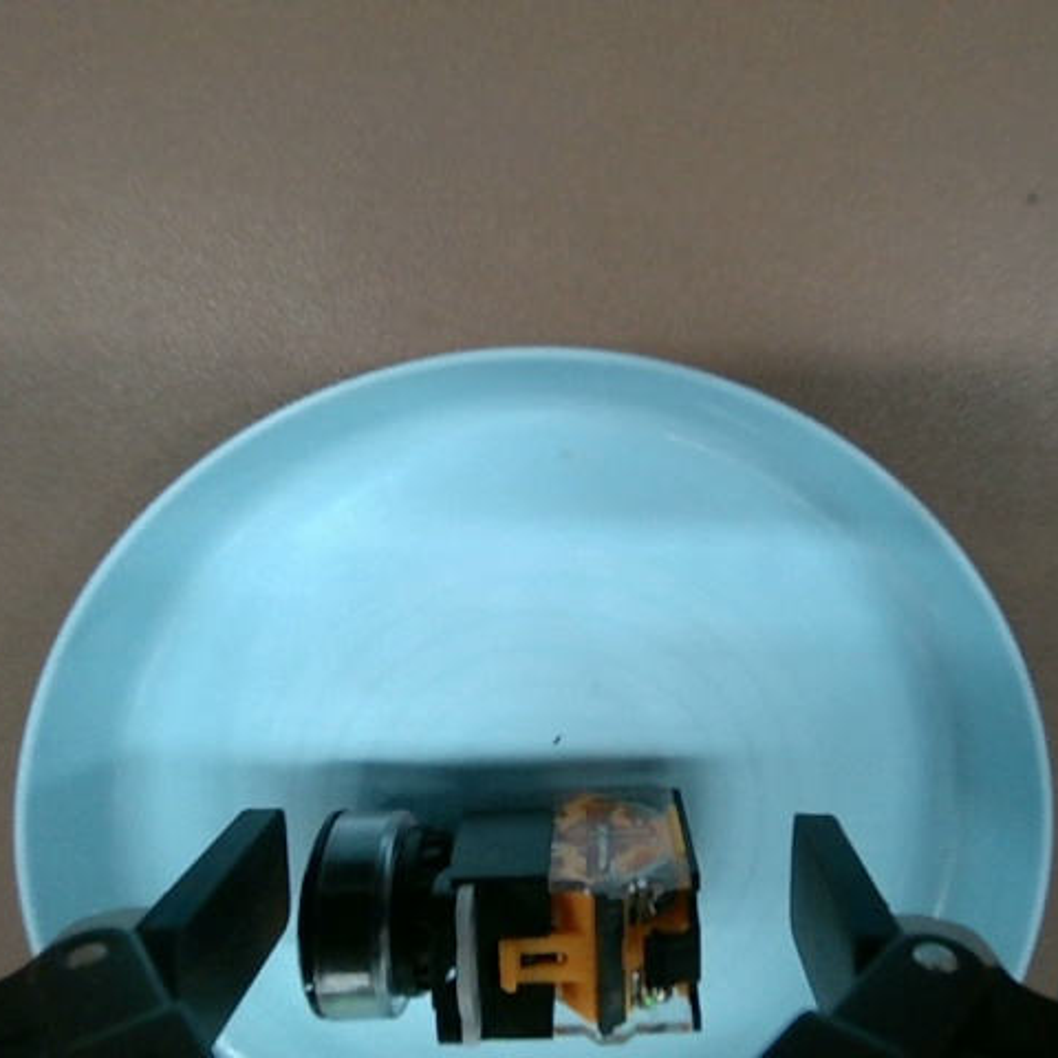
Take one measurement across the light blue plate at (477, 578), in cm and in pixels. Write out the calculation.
Real span ≈ 17.3 cm
Opposite edges: (78, 606), (1048, 779)
Span in the image = √((1048 − 78)² + (779 − 606)²) = 985 px
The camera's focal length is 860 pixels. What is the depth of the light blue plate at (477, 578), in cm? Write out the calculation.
Distance from the camera = focal length × real span ÷ span in the image = 860 × 17.3 ÷ 985 = 15.1 cm
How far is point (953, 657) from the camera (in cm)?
15.7
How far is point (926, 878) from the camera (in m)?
0.168
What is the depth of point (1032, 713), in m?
0.153
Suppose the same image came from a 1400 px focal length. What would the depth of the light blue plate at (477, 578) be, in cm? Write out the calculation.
Distance from the camera = focal length × real span ÷ span in the image = 1400 × 17.3 ÷ 985 = 24.6 cm
